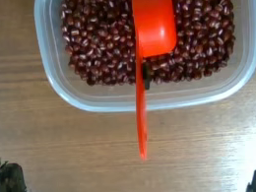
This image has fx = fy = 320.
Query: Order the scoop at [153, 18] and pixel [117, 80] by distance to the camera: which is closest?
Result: The scoop at [153, 18].
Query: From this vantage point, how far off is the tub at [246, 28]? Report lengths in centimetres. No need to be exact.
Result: 23 centimetres.
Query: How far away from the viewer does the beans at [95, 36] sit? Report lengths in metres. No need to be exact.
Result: 0.25 metres.
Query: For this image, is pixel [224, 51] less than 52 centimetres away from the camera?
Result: Yes.
